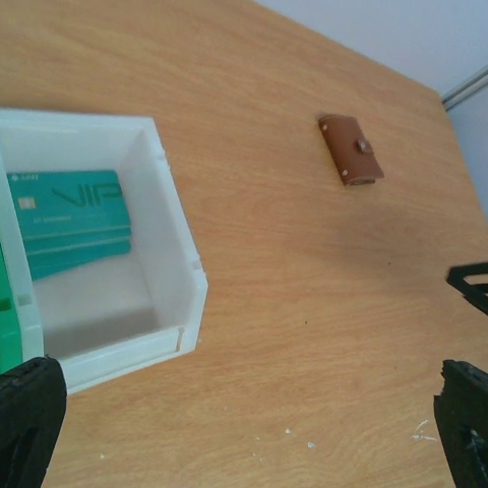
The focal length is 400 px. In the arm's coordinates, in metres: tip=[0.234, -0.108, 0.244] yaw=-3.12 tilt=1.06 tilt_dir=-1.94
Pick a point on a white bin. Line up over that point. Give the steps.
White bin: pixel (118, 315)
Where the gripper would land: (57, 423)
Error right in the image: about 0.029 m
Error up in the image: about 0.080 m
Image right, in the arm's axes = (cos(yaw), sin(yaw)) = (cos(-3.12), sin(-3.12)) = (-1.000, -0.022)
Image up, in the arm's axes = (-sin(yaw), cos(yaw)) = (0.022, -1.000)
Move = error right * image right + error up * image up = 0.029 * (-1.000, -0.022) + 0.080 * (0.022, -1.000) = (-0.027, -0.081) m
Goal = tip + move = (0.234, -0.108) + (-0.027, -0.081) = (0.207, -0.189) m
Distance to move = sqrt((-0.027)^2 + (-0.081)^2) = 0.085 m
Lined up before the move (within 0.02 m)? 0.085 >= 0.02, so no
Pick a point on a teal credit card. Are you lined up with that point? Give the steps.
Teal credit card: pixel (57, 202)
Where the gripper would land: (57, 423)
Error right in the image: about -0.038 m
Error up in the image: about 0.155 m
Image right, in the arm's axes = (cos(yaw), sin(yaw)) = (cos(-3.12), sin(-3.12)) = (-1.000, -0.022)
Image up, in the arm's axes = (-sin(yaw), cos(yaw)) = (0.022, -1.000)
Move = error right * image right + error up * image up = -0.038 * (-1.000, -0.022) + 0.155 * (0.022, -1.000) = (0.041, -0.154) m
Goal = tip + move = (0.234, -0.108) + (0.041, -0.154) = (0.275, -0.262) m
Distance to move = sqrt(0.041^2 + (-0.154)^2) = 0.159 m
Lined up (within 0.02 m)? 0.159 >= 0.02, so no
